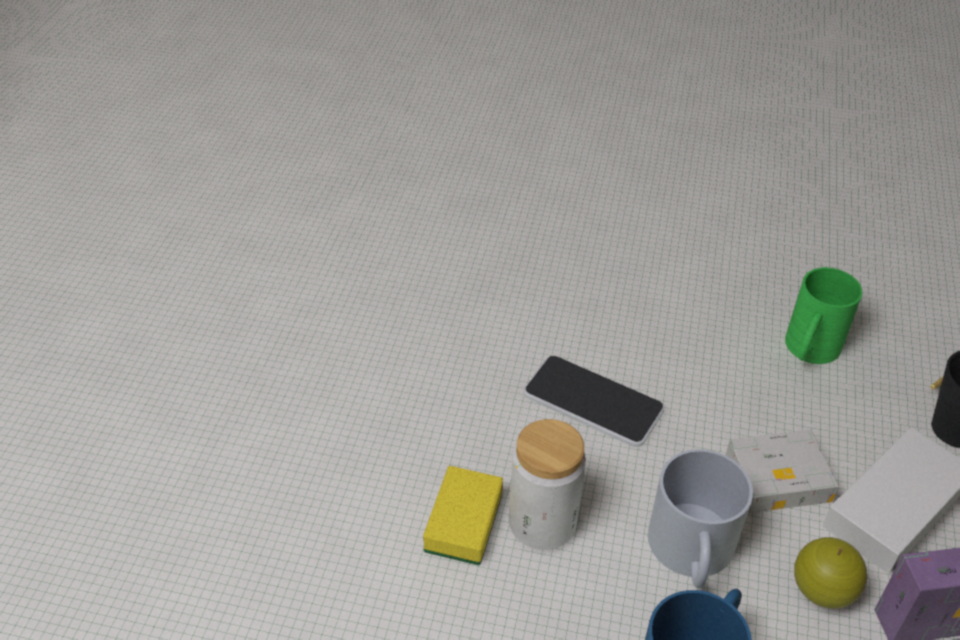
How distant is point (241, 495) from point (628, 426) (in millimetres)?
424

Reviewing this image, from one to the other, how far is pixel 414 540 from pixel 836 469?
18.20 inches

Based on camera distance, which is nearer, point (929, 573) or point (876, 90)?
point (929, 573)

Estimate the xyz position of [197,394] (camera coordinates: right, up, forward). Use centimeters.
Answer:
(-32.0, -8.4, 124.6)

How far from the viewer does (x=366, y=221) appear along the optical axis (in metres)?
1.469

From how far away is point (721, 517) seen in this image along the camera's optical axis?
1135 millimetres

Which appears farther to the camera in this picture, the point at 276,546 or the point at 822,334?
the point at 822,334

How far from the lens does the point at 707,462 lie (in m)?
1.097

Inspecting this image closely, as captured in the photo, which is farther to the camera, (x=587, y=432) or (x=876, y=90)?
(x=876, y=90)

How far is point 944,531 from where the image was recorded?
113.5 cm

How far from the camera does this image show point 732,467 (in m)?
1.082

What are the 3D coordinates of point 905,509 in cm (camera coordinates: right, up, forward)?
(42.9, -19.1, 111.0)

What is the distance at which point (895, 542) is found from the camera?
108.2 centimetres

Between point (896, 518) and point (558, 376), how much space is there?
390 mm

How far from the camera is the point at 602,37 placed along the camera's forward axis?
1819mm

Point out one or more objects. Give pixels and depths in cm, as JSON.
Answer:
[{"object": "sponge", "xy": [463, 515], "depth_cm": 109.9}, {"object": "mug", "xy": [698, 617], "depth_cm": 100.0}]

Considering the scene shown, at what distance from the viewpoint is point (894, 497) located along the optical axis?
3.677ft

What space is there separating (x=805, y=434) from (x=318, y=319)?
0.580m
